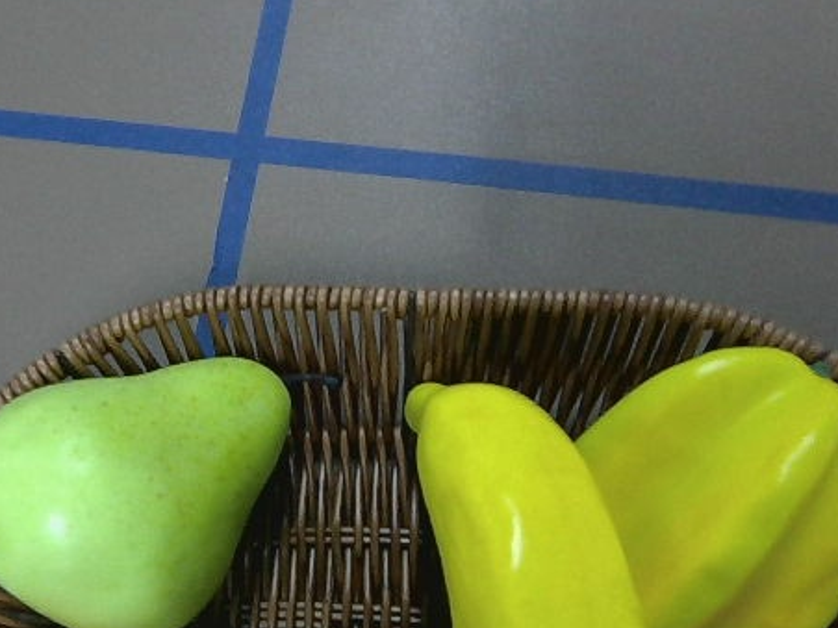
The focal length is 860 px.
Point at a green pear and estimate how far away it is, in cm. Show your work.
Position in the image: (108, 491)
Opposite edges: (48, 616), (159, 369)
Apparent size = √((159 − 48)² + (616 − 369)²) = 271 px
Physical size ≈ 6.8 cm
Depth = focal length × physical size / apparent size = 860 × 6.8 / 271 = 21.6 cm
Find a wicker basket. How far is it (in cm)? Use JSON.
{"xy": [336, 575], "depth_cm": 26.2}
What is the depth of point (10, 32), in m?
0.317
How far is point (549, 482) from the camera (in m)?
0.179
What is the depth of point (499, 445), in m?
0.185
